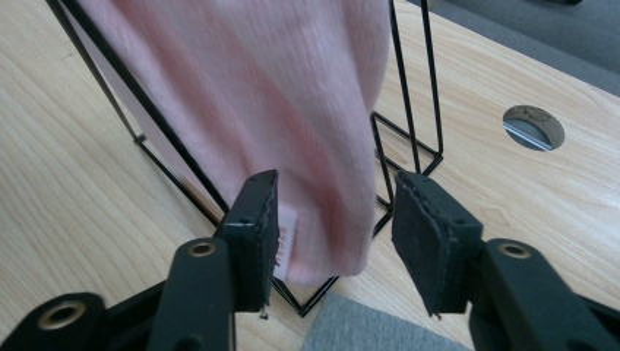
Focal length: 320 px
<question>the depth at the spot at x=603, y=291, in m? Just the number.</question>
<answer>0.202</answer>
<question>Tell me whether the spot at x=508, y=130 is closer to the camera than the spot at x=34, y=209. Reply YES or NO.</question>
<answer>NO</answer>
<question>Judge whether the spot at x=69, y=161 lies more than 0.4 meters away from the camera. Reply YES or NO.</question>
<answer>NO</answer>
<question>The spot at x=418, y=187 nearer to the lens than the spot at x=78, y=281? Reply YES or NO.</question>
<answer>YES</answer>
